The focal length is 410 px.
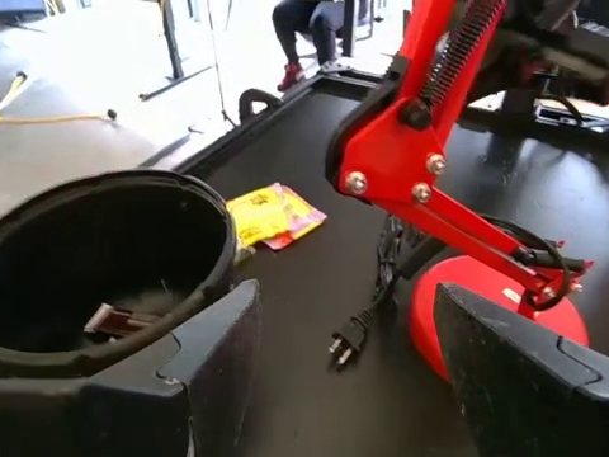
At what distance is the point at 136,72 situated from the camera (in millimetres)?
3144

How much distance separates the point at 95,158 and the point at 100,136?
254 mm

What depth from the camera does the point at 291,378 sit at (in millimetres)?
339

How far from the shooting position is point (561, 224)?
19.33 inches

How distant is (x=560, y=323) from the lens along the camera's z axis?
13.71 inches

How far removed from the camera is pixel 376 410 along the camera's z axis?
1.048 feet

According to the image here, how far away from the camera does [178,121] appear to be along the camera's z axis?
2555 millimetres

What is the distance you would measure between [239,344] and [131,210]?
292 millimetres

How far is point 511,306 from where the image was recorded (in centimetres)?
36.0

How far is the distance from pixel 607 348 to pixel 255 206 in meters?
0.37

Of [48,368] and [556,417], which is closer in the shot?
[556,417]

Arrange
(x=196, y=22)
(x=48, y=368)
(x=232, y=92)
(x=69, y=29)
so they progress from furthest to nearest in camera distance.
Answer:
(x=69, y=29) → (x=196, y=22) → (x=232, y=92) → (x=48, y=368)

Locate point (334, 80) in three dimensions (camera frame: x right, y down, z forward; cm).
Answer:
(5.7, -28.6, 79.9)

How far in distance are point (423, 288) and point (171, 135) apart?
7.599 ft

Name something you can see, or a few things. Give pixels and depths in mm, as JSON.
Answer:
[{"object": "dark candy", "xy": [117, 316], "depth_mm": 354}]

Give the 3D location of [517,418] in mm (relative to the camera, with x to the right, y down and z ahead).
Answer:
(37, 33, 70)

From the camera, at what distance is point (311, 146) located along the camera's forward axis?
0.63 metres

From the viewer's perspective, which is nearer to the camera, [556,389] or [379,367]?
[556,389]
